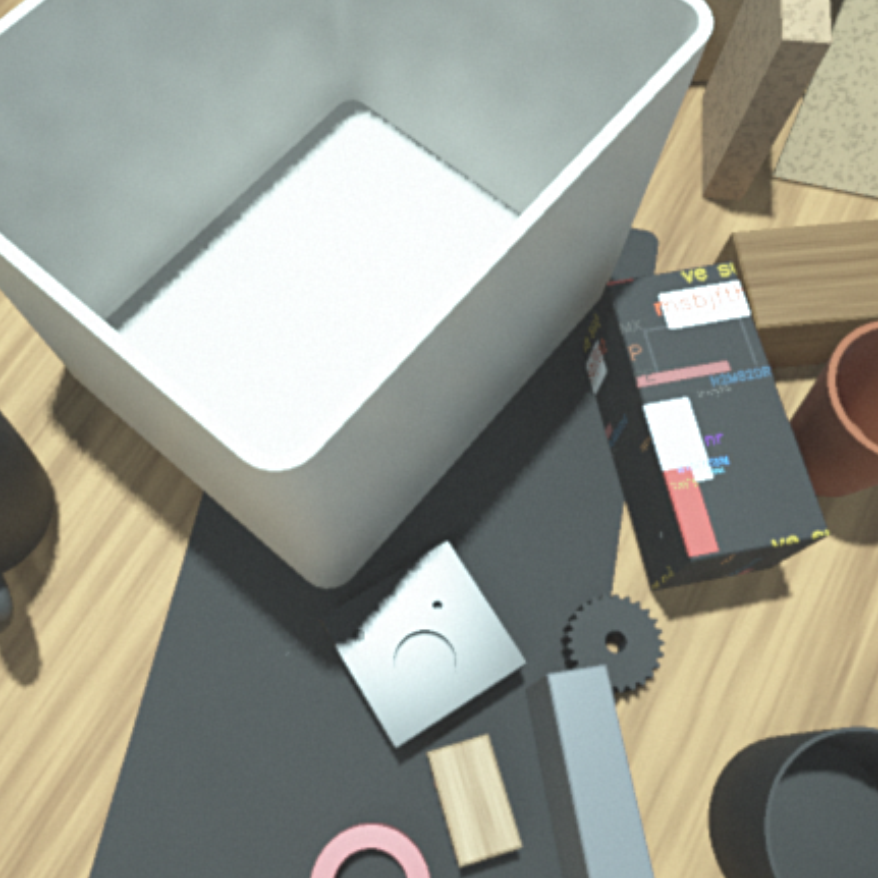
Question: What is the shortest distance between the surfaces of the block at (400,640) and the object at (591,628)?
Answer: 0.8 inches

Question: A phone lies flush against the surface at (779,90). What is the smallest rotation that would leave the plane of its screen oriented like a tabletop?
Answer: 90°

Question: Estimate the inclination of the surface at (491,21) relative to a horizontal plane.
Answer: 90°

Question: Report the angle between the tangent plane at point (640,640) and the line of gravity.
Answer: 90°

